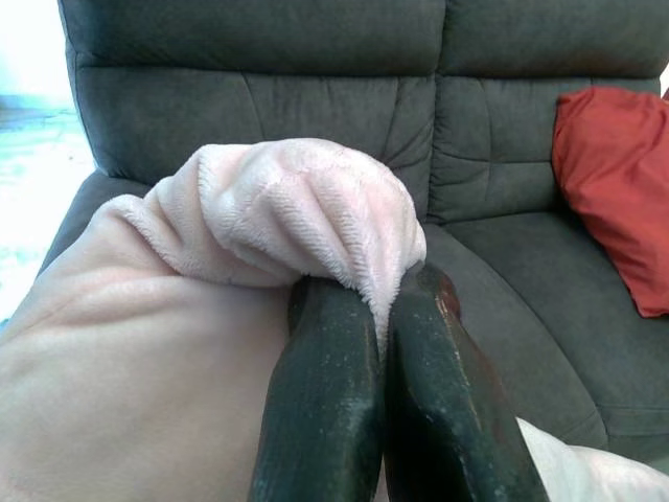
Does the camera see the pillow @ x=617, y=188 at a greater distance than the point at x=181, y=318? Return JSON.
=> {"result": true}
Is the point at x=641, y=281 at a shallower depth than the point at x=340, y=329? Return JSON.
=> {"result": false}
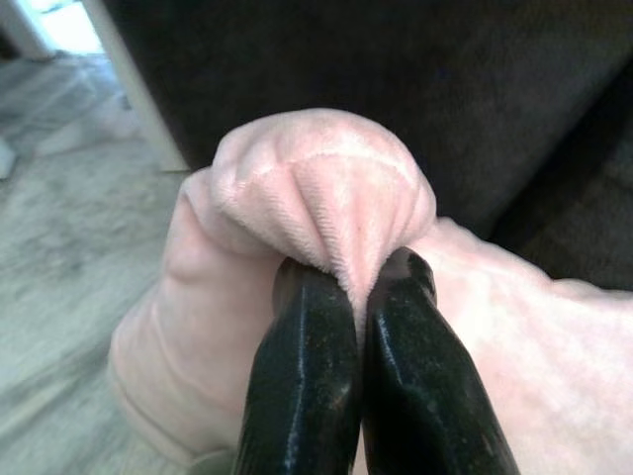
Does the camera see the point at x=34, y=351 at a greater distance than the pink pillow @ x=326, y=189? Return JSON.
=> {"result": true}
Is the point at x=91, y=232 at a shallower depth than the point at x=348, y=145? Return JSON.
=> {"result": false}
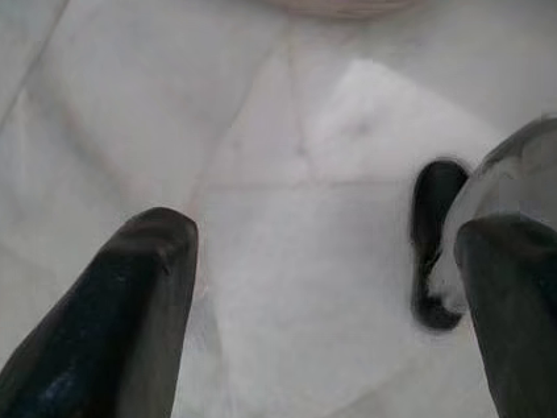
Does the camera see the point at x=19, y=351 at a greater distance than the marble floor @ x=302, y=319? Return JSON.
=> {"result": false}
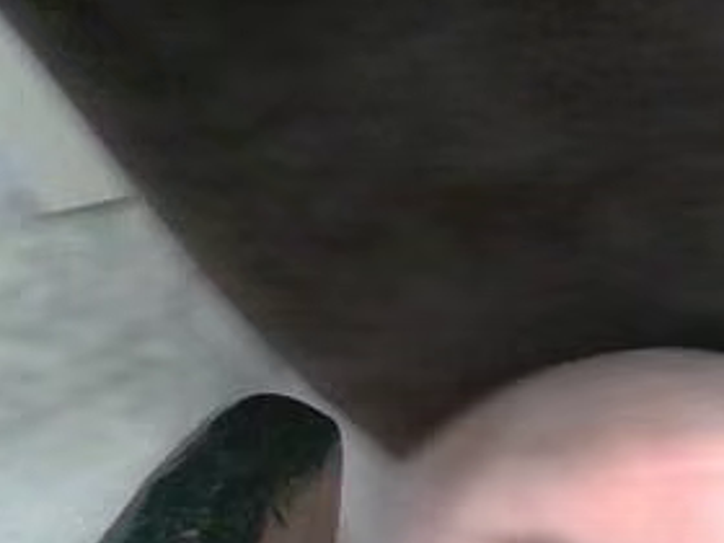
Does the camera see the point at x=510, y=389 at a greater distance than the point at x=73, y=443? Return JSON.
=> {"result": false}
